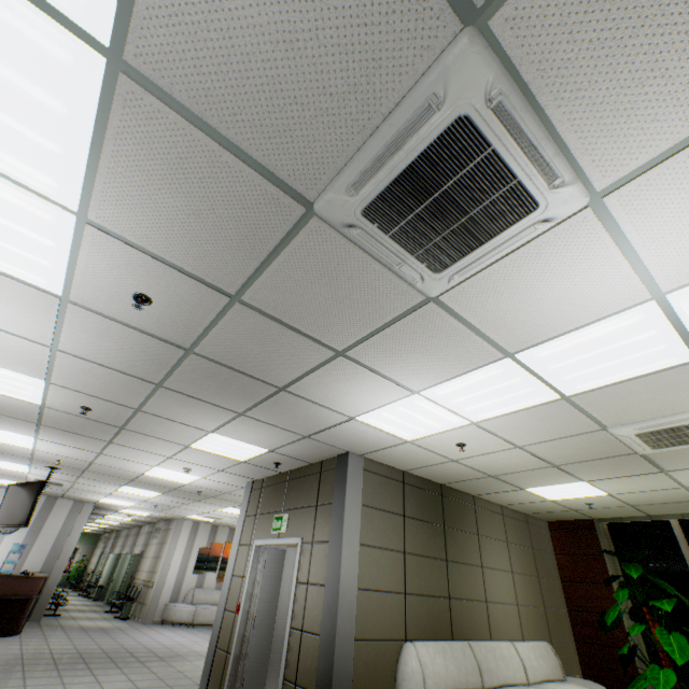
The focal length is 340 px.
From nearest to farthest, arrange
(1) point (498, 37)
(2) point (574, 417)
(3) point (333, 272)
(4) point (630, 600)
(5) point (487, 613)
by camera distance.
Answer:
(1) point (498, 37) < (3) point (333, 272) < (2) point (574, 417) < (5) point (487, 613) < (4) point (630, 600)

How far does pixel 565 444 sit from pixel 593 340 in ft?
7.46

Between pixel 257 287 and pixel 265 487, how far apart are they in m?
5.50

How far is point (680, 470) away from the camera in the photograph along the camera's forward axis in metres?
4.72

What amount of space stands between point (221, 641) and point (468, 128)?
25.3ft

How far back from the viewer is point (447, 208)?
5.76 ft

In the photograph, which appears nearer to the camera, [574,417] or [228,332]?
[228,332]

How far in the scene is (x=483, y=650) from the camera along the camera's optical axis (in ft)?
16.8

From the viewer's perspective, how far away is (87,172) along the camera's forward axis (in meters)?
1.83

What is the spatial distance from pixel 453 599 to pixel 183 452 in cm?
501

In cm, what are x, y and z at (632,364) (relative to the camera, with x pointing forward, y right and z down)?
(281, 235, 16)

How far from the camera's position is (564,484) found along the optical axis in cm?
570

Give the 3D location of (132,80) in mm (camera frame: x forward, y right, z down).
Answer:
(1462, -898, -1122)

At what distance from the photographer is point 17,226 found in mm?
2158

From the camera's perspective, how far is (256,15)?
125 cm

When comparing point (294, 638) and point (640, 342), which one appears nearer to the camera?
point (640, 342)

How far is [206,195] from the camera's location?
6.14ft

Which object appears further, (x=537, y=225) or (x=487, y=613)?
(x=487, y=613)

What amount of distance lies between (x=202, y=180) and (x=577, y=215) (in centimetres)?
196

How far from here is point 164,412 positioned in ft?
14.9

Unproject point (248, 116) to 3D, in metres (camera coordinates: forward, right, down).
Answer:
(1.53, -0.43, -1.01)

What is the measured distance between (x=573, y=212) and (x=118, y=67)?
7.13ft

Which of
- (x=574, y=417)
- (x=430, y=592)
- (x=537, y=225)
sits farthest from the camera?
(x=430, y=592)
